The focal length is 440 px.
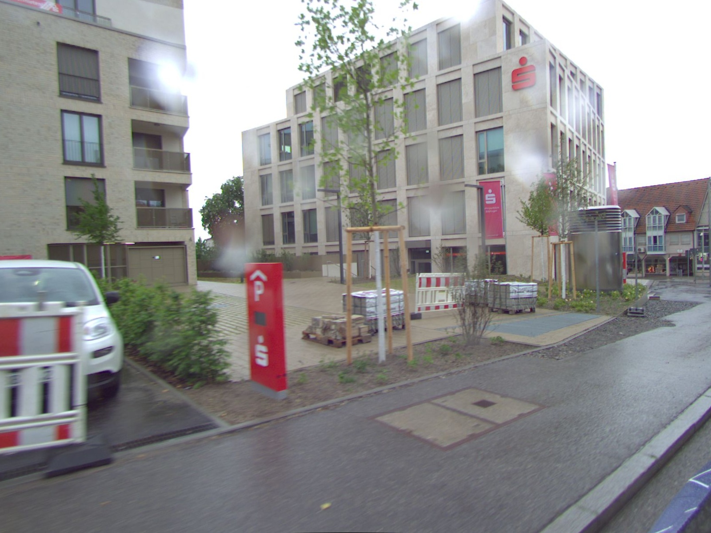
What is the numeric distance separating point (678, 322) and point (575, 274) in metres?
4.02

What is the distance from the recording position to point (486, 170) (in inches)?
1167

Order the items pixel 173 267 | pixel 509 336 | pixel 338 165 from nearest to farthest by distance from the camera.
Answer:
pixel 338 165, pixel 509 336, pixel 173 267

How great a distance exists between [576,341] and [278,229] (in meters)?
35.7

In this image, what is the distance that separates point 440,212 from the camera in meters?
31.6

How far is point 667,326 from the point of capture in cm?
976

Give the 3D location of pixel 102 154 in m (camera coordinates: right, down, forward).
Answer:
(-11.87, -5.05, 20.49)

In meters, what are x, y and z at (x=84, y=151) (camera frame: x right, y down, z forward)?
(-12.53, -5.14, 20.17)

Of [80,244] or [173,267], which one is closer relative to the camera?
[80,244]

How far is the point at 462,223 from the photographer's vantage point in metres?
30.9

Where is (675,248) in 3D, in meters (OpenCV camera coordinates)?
(45.07, -2.49, 62.85)

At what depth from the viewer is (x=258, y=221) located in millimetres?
43143

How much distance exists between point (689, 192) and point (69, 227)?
75.6 meters

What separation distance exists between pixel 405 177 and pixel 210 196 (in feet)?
179

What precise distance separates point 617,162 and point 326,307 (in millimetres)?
15695

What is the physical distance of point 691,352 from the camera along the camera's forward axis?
701 centimetres

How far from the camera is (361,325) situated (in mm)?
8215

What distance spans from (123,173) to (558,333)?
2026 centimetres

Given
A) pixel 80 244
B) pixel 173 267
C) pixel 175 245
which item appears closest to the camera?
pixel 80 244

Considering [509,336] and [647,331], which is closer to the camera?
[509,336]

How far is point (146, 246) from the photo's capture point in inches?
930

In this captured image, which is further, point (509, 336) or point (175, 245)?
point (175, 245)

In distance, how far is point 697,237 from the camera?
199 ft
